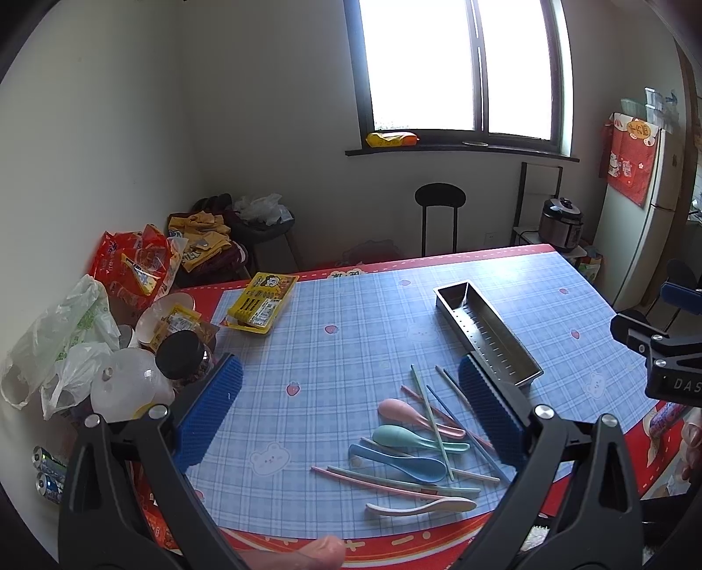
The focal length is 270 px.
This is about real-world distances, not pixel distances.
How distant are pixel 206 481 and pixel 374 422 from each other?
305mm

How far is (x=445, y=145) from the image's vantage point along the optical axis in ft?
3.966

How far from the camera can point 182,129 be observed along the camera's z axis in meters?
0.968

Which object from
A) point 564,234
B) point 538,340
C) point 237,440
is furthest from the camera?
point 564,234

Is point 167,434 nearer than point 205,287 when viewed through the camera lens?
Yes

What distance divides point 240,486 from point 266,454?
74 mm

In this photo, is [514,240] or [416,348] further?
[514,240]

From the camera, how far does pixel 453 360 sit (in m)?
0.469

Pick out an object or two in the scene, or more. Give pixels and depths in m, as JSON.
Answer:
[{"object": "spoons", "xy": [408, 436], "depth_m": 0.348}]

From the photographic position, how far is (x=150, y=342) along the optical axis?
0.502 meters

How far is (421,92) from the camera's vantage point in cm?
115.8

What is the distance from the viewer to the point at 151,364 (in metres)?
0.408

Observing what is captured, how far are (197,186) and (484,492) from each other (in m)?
1.526

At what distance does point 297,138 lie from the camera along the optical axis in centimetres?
116.1

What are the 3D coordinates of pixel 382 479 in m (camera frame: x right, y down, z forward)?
(0.046, 0.281, 0.308)

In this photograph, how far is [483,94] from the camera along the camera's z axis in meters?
1.134

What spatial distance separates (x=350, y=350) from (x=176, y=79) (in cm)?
143.8

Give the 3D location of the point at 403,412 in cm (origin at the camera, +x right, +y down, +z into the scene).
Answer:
(8.3, 20.5, 38.4)
